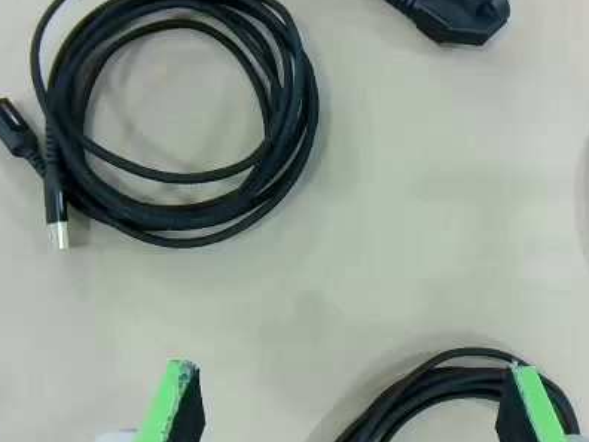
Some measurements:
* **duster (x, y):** Not in this picture
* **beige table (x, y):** x=454, y=223
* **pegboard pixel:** Pegboard not found
